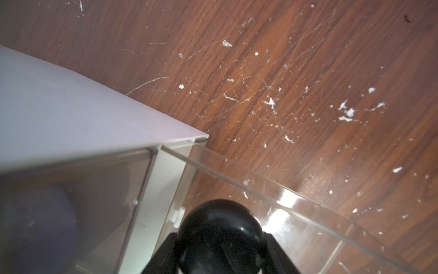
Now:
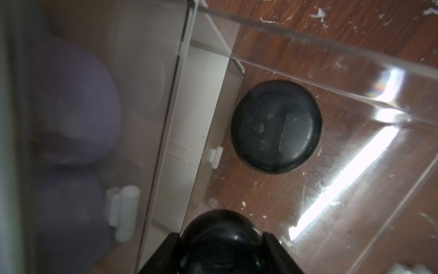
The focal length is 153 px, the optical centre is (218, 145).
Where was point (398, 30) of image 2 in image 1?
[324, 123]
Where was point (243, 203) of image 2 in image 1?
hidden
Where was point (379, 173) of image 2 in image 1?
[312, 229]
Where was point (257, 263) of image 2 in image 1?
moved
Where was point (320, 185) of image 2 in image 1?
hidden
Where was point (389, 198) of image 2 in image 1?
[320, 249]
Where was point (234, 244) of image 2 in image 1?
moved
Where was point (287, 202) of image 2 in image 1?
hidden
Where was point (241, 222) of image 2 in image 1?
moved
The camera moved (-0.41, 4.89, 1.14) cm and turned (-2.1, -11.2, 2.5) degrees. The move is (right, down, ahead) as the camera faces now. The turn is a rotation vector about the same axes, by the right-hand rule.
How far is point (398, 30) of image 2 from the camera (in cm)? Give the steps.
In image 1: (324, 123)
Lens distortion: small, but non-square pixels can throw off triangulation
Estimated depth ~ 11.1 cm
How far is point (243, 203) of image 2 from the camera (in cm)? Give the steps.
In image 1: hidden, so can't triangulate
Estimated depth ~ 16.8 cm
